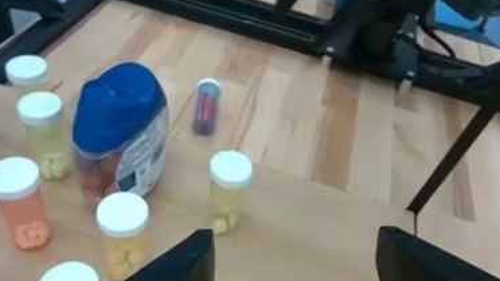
Distance, please: fingertips to the pale yellow white-capped bottle at pixel column 231, row 168.
16.2 cm
What's the horizontal offset of the red-filled vial at pixel column 204, row 121 from the tool tip in this view?
6.1 cm left
Say the depth of the red-filled vial at pixel column 204, row 121.
43.0 cm
